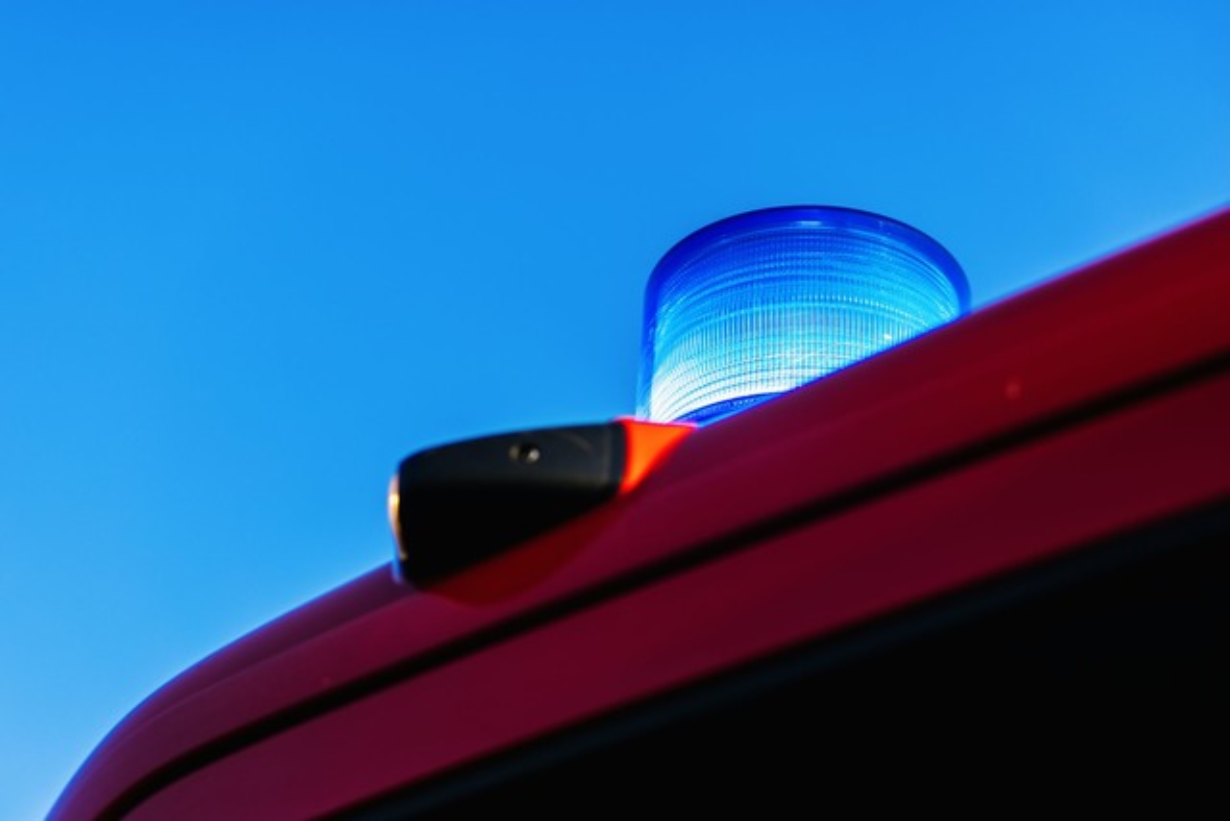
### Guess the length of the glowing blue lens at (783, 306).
roughly 5.8 in

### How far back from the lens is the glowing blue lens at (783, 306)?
roughly 48.5 in

